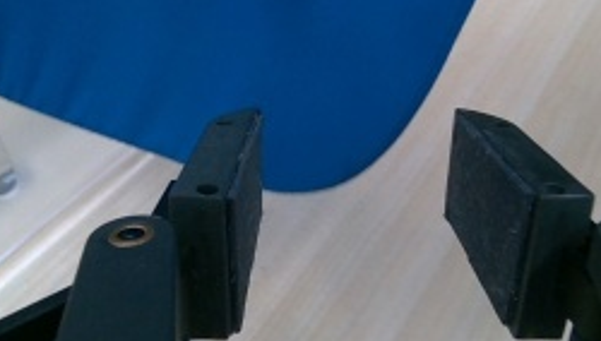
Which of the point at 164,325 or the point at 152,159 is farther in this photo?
the point at 152,159

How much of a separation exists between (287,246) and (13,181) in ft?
0.351

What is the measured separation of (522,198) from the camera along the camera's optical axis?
0.256 ft

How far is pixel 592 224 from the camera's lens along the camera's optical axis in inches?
3.00

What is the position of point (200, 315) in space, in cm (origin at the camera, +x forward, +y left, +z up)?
(8.4, 1.6, -2.3)

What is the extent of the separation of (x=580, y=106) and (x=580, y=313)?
21.1cm

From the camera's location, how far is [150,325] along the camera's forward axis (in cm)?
5.9

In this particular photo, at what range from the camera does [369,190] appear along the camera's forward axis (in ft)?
0.743

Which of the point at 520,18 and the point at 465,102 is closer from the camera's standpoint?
the point at 465,102

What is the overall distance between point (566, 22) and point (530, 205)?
10.43 inches

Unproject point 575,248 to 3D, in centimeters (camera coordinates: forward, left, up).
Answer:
(7.8, -4.2, -1.2)

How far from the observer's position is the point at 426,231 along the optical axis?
214 millimetres

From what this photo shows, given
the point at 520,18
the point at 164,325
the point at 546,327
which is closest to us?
the point at 164,325

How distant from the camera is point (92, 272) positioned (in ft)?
0.222

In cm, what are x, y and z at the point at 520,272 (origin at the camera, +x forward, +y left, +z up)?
(8.1, -3.5, -1.6)

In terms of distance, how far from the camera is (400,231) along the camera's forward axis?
21.4 cm

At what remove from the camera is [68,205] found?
0.224 m

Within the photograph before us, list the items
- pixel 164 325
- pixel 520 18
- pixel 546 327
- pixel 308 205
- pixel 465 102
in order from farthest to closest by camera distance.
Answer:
pixel 520 18, pixel 465 102, pixel 308 205, pixel 546 327, pixel 164 325

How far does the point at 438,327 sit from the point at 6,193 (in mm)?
168

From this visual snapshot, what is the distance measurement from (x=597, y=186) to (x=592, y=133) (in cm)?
3.2

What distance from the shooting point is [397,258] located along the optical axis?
0.207m

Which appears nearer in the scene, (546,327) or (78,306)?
(78,306)
